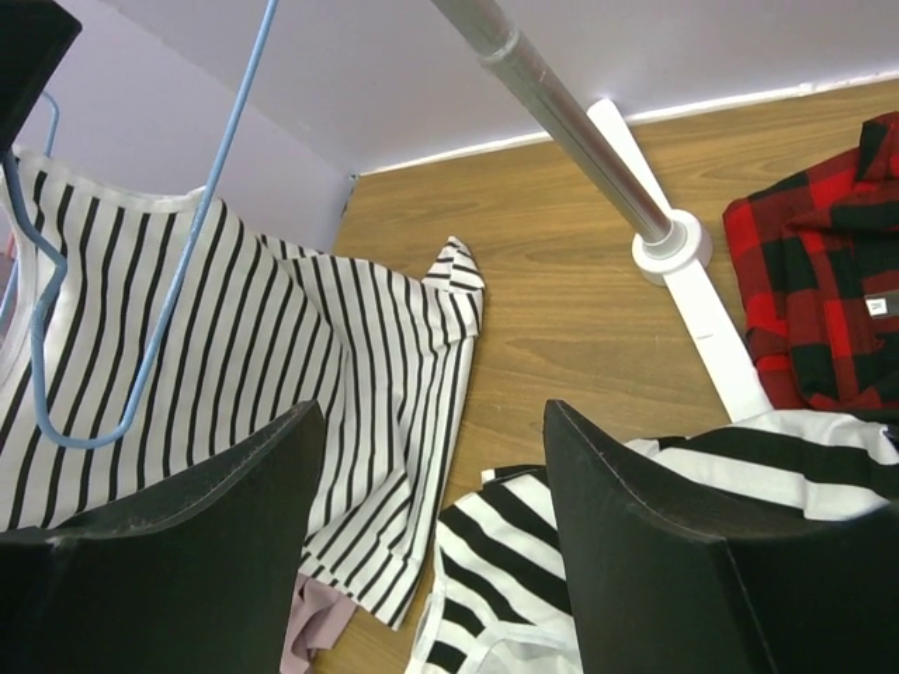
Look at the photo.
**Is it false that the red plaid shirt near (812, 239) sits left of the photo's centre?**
yes

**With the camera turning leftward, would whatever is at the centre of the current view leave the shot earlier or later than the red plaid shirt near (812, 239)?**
later

